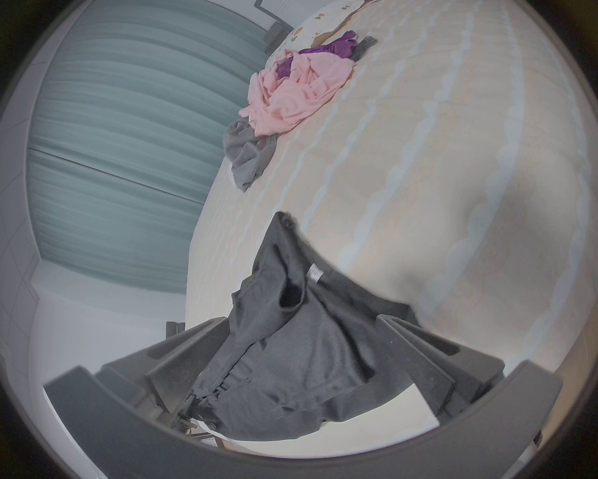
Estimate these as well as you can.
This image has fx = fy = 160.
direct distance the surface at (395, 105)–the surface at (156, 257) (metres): 2.386
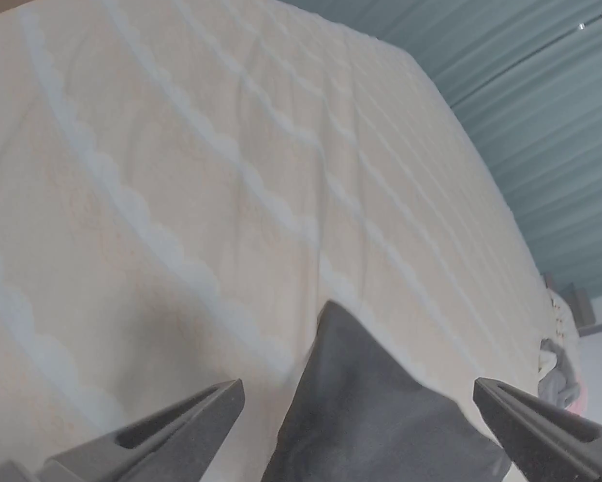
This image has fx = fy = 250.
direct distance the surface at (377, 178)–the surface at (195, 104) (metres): 0.194
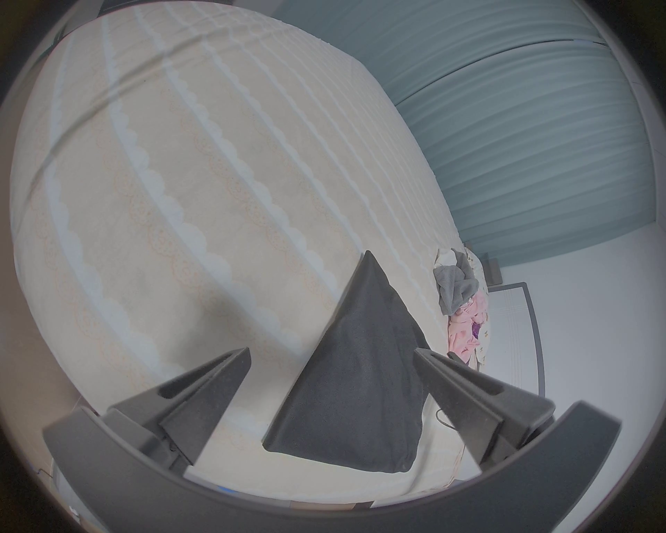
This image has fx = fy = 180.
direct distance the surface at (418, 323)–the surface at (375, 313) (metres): 0.175
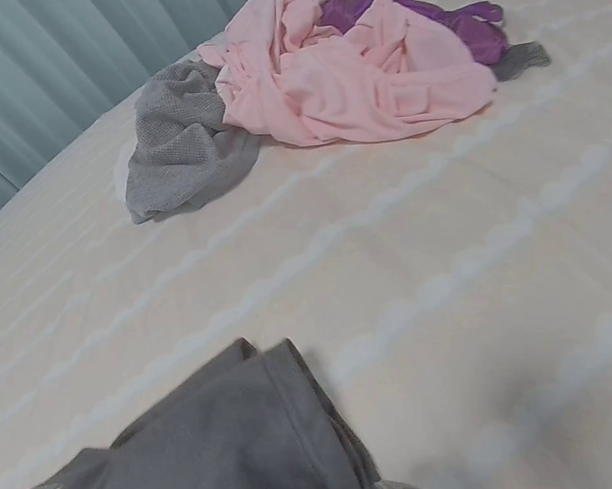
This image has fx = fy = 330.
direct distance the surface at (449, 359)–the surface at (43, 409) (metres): 0.314
